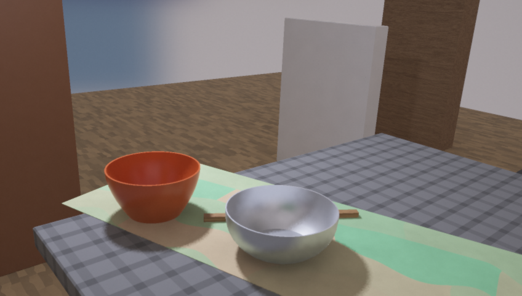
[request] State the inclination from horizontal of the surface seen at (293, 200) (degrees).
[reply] 77 degrees
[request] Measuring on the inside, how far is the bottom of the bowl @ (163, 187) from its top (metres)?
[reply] 0.060 m
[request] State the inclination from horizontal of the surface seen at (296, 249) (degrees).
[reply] 79 degrees
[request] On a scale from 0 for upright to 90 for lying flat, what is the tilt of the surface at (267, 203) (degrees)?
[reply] 21 degrees
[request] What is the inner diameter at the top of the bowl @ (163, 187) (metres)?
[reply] 0.119 m
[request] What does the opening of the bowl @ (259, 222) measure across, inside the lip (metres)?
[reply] 0.129 m
